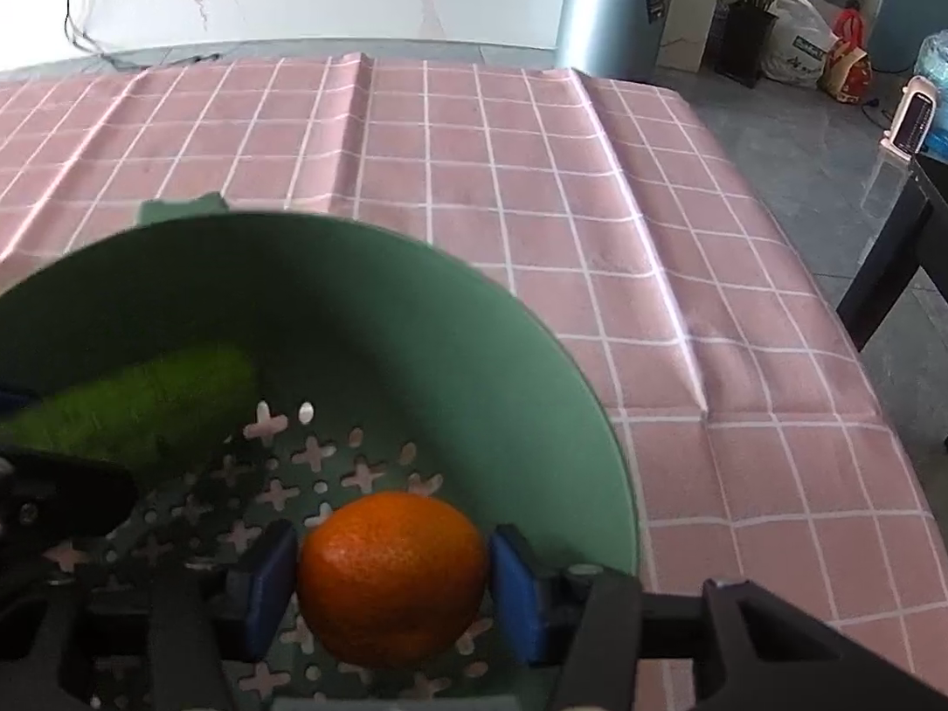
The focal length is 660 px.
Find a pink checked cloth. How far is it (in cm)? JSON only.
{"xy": [586, 194], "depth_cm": 36.4}
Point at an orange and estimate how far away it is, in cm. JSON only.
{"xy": [392, 576], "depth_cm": 12.1}
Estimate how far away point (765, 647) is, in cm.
7.4
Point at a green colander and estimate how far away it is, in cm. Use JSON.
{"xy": [402, 371], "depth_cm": 22.0}
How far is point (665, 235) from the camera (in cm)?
34.2
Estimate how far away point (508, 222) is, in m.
0.341
